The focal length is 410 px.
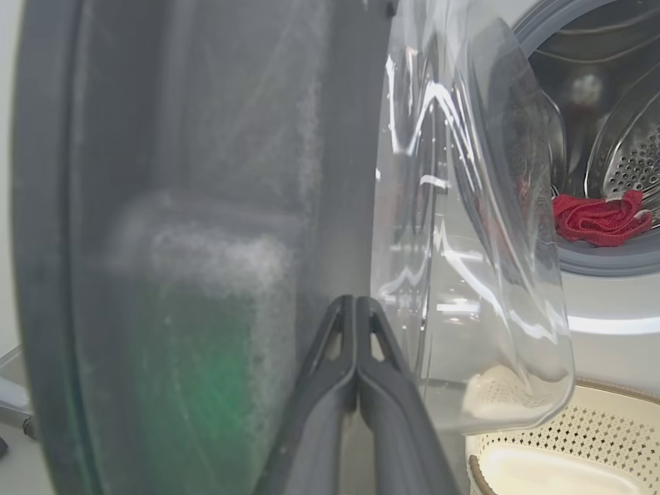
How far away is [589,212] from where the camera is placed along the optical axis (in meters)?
0.523

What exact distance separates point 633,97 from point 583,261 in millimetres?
350

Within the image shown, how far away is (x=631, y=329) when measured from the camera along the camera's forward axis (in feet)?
1.559

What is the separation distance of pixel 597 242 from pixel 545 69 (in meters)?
0.332

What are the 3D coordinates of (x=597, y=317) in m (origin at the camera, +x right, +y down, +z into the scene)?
(0.342, 0.089, 0.495)

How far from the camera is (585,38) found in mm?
613

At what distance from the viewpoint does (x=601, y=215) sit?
519 mm

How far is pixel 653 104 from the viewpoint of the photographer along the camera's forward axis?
0.619m

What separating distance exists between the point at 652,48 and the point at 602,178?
0.212 meters

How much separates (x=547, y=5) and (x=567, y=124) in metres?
0.376

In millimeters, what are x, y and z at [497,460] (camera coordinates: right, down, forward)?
(251, 320, 581)

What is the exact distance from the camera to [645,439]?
490 millimetres

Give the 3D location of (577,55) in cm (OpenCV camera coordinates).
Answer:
(39.7, -30.9, 63.3)

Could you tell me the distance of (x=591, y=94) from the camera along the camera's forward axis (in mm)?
653

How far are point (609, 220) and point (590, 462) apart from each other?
0.343 m

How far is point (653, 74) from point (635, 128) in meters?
0.085

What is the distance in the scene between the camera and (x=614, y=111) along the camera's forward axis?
0.650 metres

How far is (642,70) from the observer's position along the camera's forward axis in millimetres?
605
